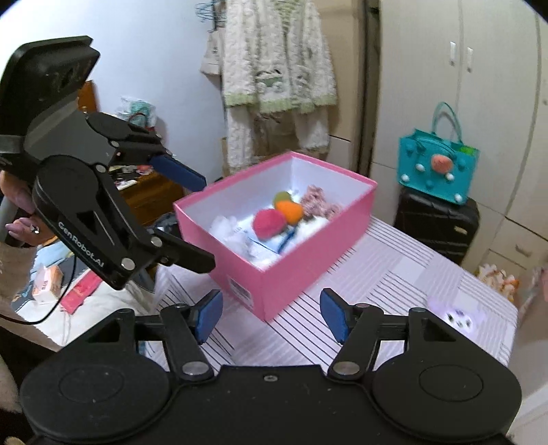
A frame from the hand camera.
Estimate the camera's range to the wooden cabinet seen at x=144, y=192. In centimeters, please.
~105.2 cm

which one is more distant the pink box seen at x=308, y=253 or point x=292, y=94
point x=292, y=94

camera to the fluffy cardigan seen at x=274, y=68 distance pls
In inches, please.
~33.8 in

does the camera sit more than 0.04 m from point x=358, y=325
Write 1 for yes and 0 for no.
1

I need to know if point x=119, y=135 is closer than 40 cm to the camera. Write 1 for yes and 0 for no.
1

